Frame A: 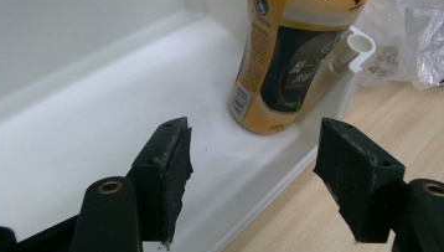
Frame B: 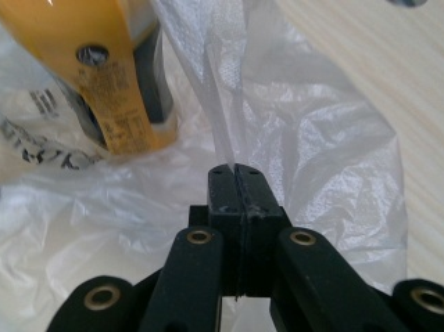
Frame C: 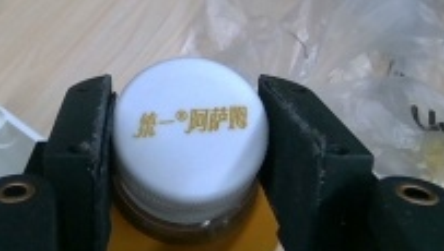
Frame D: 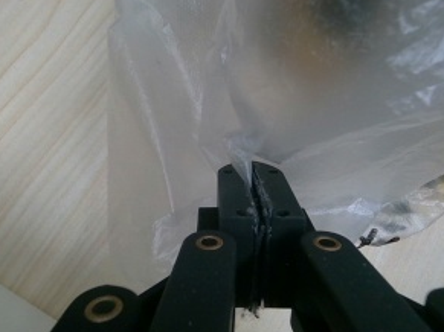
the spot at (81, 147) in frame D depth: 17.6 cm
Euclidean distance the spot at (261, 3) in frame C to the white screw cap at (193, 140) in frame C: 31.3 cm
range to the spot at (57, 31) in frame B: 9.2 cm
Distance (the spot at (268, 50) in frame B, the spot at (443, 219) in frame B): 17.4 cm
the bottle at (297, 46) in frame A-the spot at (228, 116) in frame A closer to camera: the bottle at (297, 46) in frame A
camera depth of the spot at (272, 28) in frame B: 25.1 cm
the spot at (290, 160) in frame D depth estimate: 15.1 cm
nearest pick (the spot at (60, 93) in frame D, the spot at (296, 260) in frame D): the spot at (296, 260) in frame D
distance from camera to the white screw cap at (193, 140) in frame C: 8.6 cm
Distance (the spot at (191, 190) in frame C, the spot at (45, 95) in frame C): 33.6 cm
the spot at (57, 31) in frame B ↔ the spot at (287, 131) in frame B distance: 16.2 cm
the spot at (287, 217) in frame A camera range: 19.6 cm
